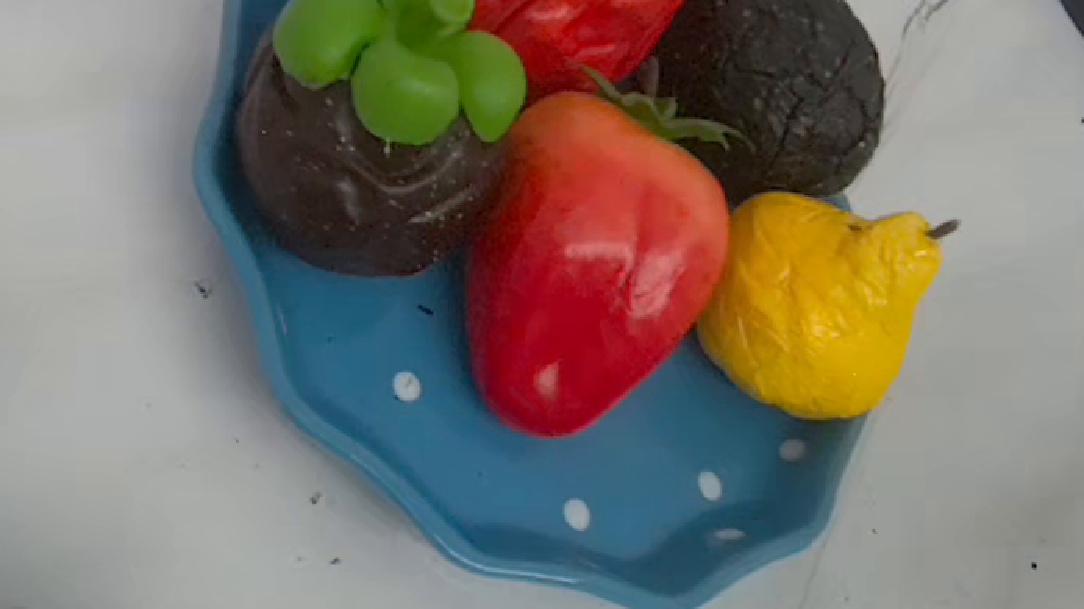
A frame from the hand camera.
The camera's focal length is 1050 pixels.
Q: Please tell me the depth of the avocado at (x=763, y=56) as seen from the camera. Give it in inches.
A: 10.5 in
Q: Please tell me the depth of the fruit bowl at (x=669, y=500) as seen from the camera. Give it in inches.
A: 10.4 in
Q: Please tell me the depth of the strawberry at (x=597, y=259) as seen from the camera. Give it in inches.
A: 8.9 in
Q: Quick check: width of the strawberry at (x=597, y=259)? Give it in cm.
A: 5.2 cm
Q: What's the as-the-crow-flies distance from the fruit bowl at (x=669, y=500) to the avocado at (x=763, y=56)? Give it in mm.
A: 108 mm
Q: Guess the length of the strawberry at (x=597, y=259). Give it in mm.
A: 76 mm
